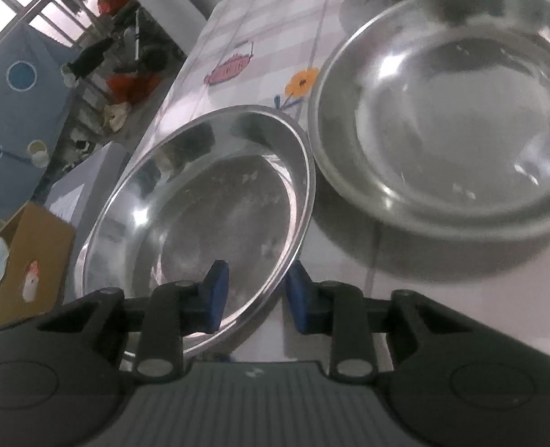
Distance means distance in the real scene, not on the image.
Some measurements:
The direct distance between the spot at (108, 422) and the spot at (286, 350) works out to 14.0cm.
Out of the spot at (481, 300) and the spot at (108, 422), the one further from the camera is the spot at (481, 300).
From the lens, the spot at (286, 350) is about 17.3cm away.
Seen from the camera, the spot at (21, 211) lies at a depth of 52.9cm.
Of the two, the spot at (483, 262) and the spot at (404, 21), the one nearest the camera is the spot at (483, 262).
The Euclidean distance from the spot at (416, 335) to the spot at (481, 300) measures 9.0cm.
